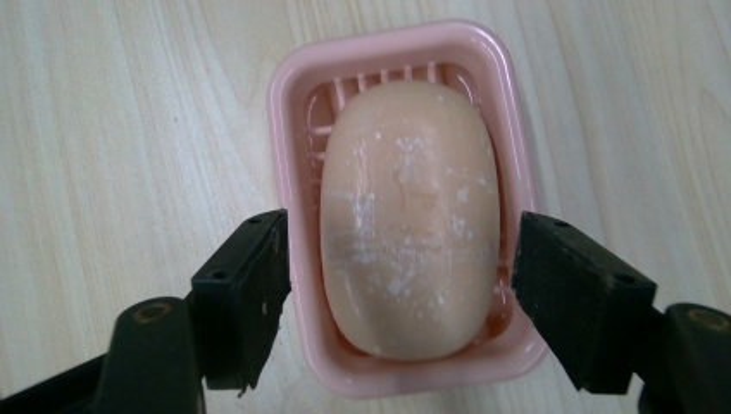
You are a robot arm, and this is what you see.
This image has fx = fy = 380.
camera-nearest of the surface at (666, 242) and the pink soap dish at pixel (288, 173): the pink soap dish at pixel (288, 173)
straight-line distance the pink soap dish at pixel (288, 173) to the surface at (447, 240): 5.6 centimeters
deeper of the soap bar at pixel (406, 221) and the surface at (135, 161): the surface at (135, 161)
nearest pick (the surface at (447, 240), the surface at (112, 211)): the surface at (447, 240)
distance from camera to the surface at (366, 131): 11.8 centimeters
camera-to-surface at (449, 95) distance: 12.0 centimeters
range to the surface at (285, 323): 15.8 centimeters
